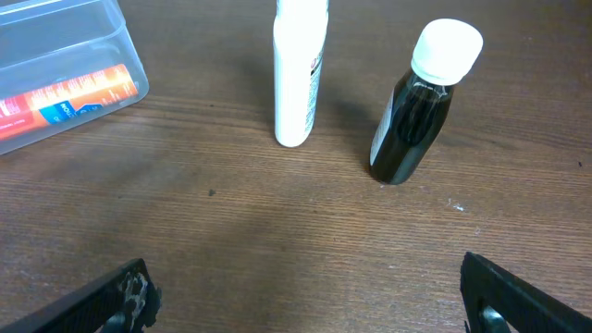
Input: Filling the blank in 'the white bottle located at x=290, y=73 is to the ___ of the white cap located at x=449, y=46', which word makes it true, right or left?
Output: Left
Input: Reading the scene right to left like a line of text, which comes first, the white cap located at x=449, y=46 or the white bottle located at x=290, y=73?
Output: The white cap
